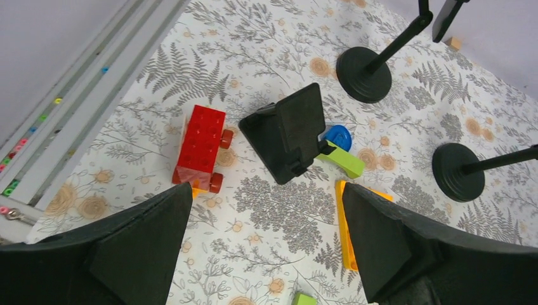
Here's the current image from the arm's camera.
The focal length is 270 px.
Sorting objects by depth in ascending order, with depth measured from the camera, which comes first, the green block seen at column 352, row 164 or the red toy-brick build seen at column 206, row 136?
The red toy-brick build
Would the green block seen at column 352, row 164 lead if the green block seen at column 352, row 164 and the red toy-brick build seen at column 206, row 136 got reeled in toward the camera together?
No
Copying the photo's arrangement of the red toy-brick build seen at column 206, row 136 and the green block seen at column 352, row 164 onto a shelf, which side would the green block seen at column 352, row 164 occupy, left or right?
Right
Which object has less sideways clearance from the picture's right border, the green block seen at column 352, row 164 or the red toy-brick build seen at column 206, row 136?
The green block
